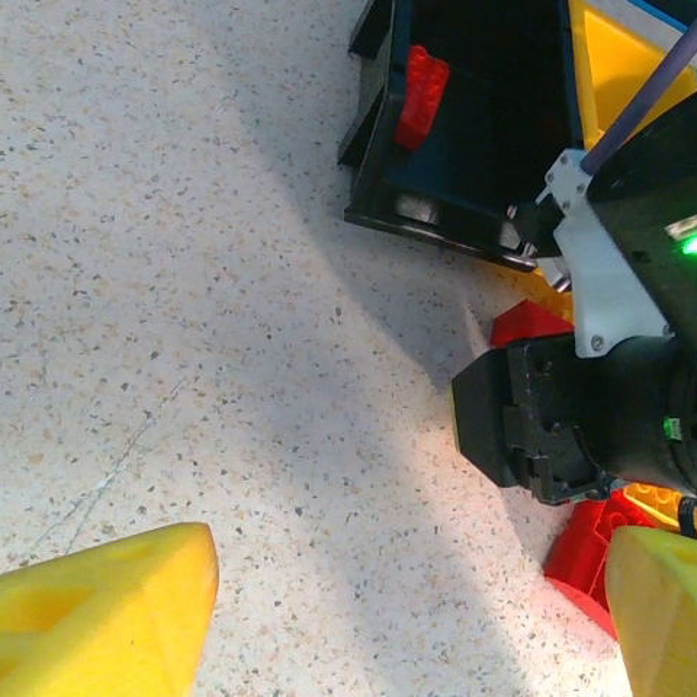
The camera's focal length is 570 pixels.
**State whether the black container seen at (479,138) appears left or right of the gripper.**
right

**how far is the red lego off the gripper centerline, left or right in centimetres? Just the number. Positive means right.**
0.6

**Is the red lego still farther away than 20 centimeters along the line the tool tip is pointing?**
yes

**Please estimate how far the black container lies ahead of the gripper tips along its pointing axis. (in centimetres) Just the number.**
34.9

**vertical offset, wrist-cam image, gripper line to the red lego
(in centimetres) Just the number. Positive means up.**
5.2

